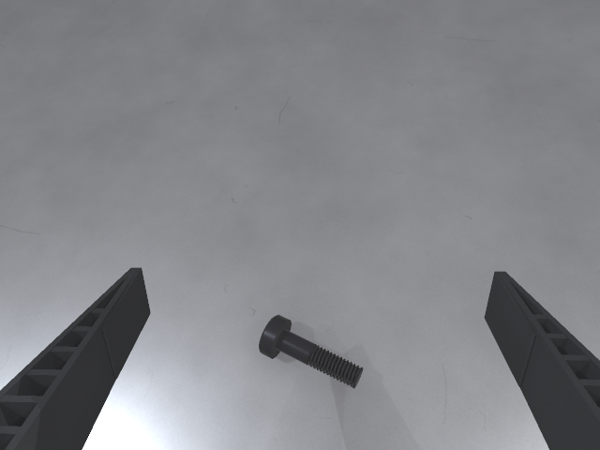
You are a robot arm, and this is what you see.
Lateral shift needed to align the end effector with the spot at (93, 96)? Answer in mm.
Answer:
left by 161 mm
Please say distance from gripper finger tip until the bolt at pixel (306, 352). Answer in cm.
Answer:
about 6.8 cm
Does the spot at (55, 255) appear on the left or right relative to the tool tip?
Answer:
left
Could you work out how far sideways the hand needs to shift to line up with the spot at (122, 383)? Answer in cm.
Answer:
left by 8.9 cm
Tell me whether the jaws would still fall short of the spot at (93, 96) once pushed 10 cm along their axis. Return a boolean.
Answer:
true
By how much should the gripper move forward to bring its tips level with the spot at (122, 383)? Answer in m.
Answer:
about 0.038 m
